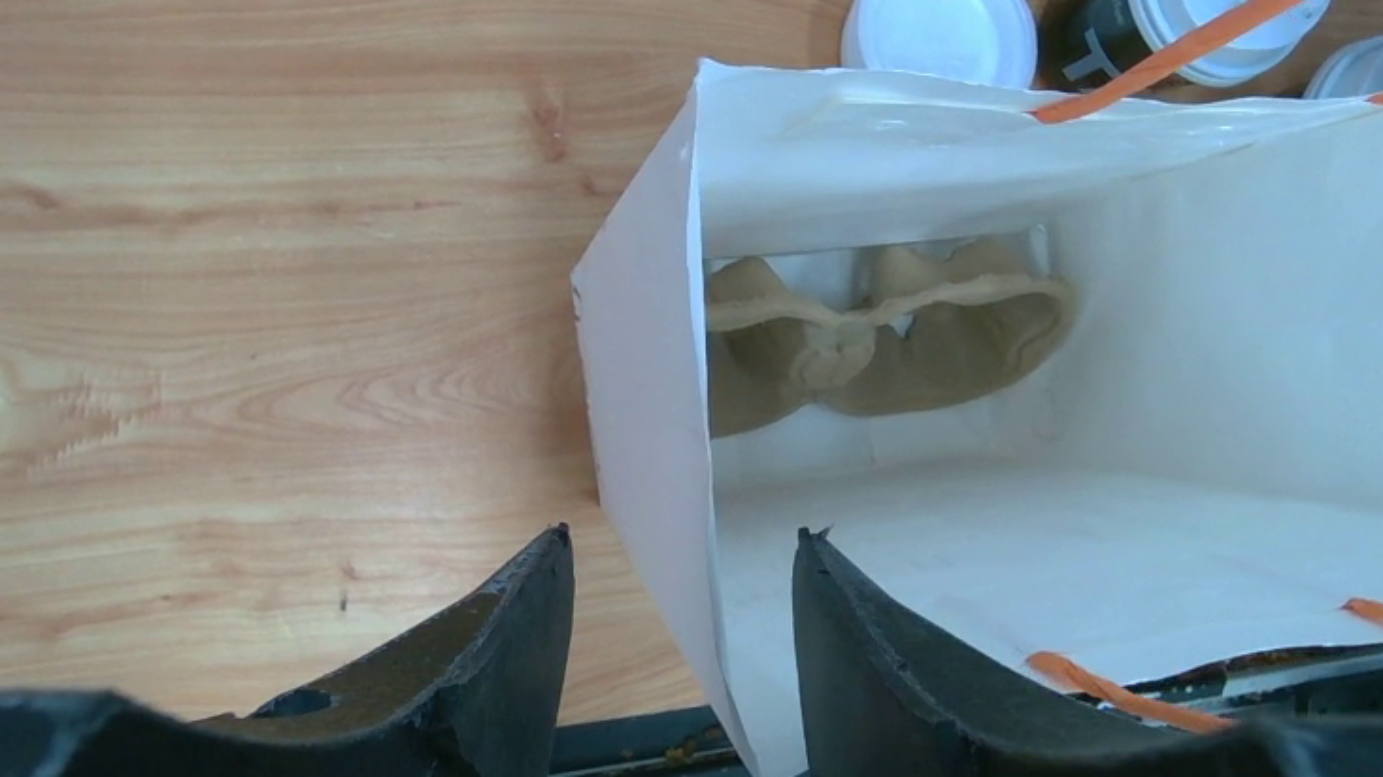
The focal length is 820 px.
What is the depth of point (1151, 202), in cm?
28.9
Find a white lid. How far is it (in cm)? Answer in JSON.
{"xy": [955, 34], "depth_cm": 38.4}
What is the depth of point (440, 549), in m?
0.380
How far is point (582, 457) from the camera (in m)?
0.389
